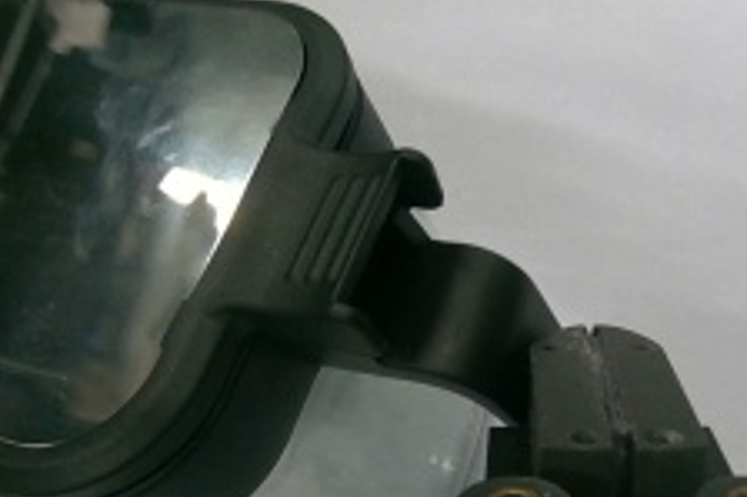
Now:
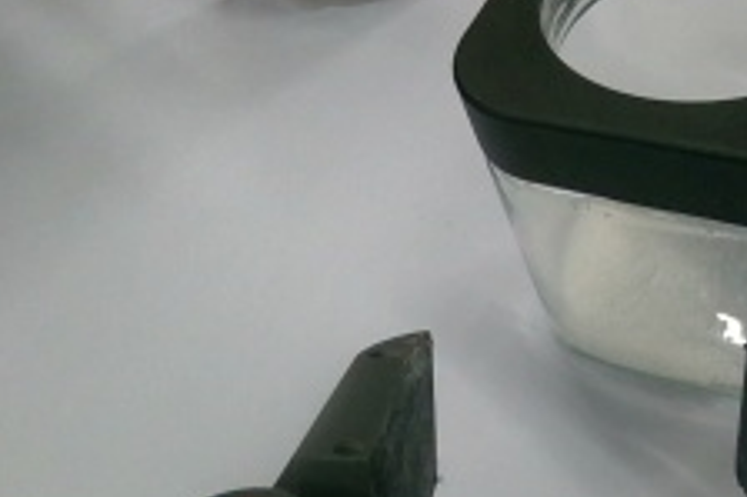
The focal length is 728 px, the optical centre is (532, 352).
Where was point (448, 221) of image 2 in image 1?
hidden
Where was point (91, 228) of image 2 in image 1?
out of view
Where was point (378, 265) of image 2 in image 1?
out of view
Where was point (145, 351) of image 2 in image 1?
out of view
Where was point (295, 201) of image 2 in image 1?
out of view
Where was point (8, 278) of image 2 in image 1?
out of view
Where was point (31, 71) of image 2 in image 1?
out of view
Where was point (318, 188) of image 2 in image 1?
out of view
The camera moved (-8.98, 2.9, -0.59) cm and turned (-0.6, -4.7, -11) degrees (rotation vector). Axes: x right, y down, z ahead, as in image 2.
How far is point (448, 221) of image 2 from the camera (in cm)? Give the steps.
Match in image 1: hidden, so can't triangulate
Depth ≈ 21.5 cm
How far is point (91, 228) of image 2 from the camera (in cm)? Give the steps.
Match in image 1: out of view, so can't triangulate
Depth ≈ 25.0 cm
